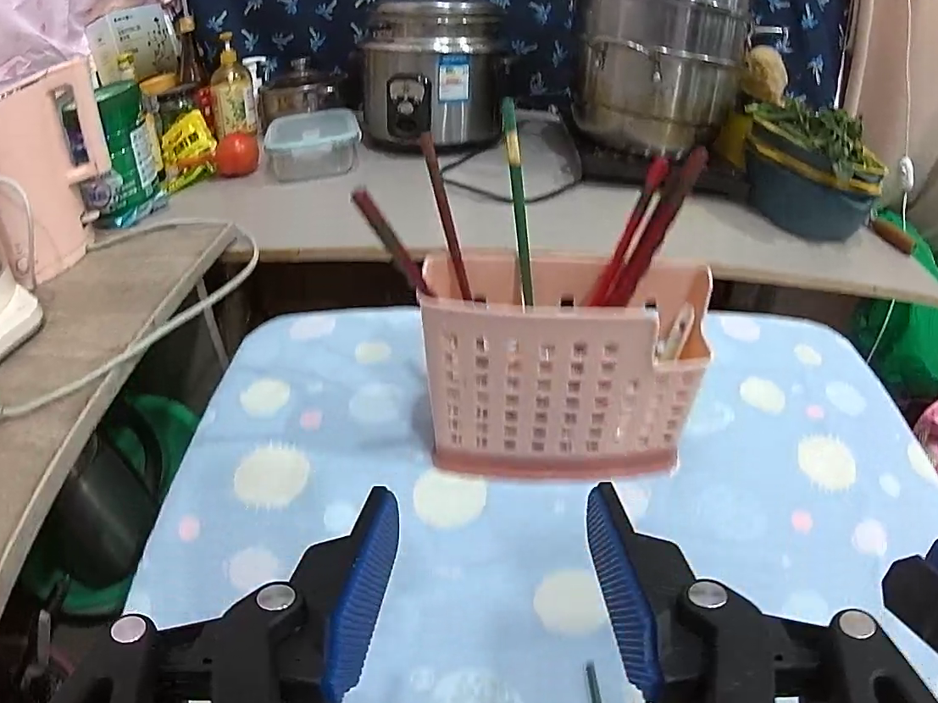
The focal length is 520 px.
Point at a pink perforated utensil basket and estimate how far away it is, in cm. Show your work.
Location: (552, 389)
Endpoints: (427, 363), (707, 367)
Size in the image = sqrt((707 - 427)^2 + (367 - 363)^2) = 280 px
Real size: about 17.5 cm
Depth = focal length * real size / size in the image = 520 * 17.5 / 280 = 32.5 cm
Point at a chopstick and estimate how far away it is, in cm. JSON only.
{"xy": [363, 202], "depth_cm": 23.8}
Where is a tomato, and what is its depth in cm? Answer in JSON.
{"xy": [236, 152], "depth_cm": 71.0}
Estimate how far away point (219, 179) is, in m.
0.74
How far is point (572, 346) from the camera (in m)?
0.29
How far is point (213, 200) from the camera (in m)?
0.67
